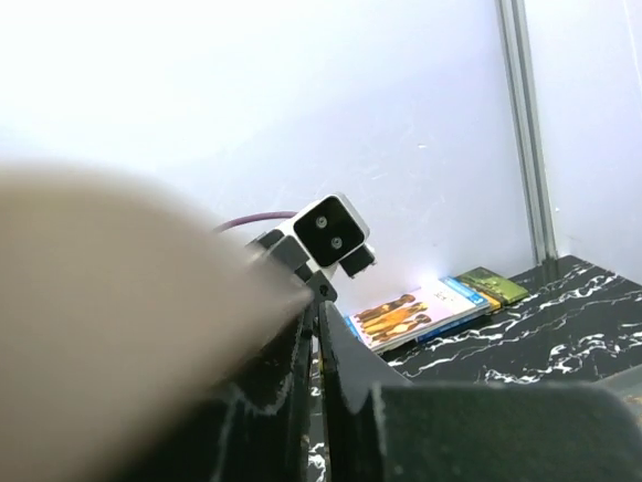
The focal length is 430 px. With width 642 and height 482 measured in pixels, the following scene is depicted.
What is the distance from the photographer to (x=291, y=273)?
274 mm

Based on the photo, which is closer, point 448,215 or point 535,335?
point 535,335

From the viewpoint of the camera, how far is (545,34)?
67.1 cm

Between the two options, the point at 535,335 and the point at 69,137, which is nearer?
the point at 535,335

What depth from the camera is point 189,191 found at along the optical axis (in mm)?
725

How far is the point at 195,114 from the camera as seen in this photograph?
0.69 m

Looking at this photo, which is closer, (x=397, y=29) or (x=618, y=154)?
(x=618, y=154)

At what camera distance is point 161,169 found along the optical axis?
27.86 inches

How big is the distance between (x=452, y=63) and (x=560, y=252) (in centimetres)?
41.1

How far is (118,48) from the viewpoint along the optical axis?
25.54 inches

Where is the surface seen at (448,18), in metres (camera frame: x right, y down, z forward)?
(0.206, -0.362, 0.708)

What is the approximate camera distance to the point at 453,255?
2.746ft

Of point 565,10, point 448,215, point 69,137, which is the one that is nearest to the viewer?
point 565,10

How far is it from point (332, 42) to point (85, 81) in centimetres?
38.3

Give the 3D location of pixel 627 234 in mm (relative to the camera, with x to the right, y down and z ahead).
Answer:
(468, -9, 658)

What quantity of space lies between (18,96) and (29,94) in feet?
0.05

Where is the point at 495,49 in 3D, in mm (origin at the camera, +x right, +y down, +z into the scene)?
(294, -323, 734)

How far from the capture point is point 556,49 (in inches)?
25.98

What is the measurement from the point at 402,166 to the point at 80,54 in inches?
21.21

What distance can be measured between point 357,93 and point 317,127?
3.38 inches

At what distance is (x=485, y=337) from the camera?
0.66m

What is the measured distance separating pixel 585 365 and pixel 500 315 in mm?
163

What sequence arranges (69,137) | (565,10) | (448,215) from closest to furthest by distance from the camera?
(565,10) → (69,137) → (448,215)
